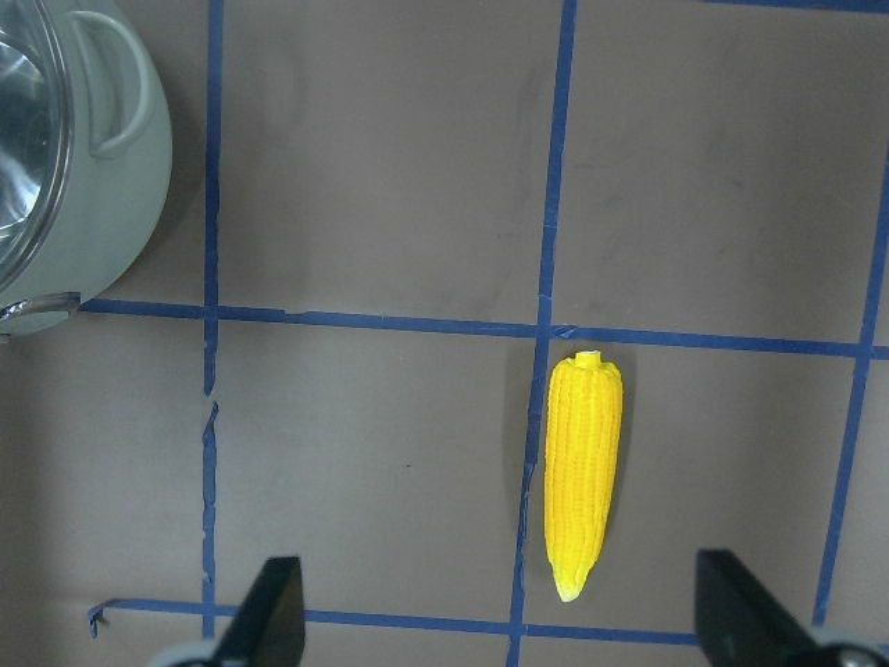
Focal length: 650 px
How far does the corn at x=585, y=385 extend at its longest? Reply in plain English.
The true length of the corn at x=585, y=385, not its pixel size, is 0.184 meters.

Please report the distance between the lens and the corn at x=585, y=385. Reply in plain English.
In camera coordinates, the corn at x=585, y=385 has a depth of 0.433 meters.

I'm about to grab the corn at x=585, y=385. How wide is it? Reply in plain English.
To fit around the corn at x=585, y=385, the fingers should spread 0.046 meters.

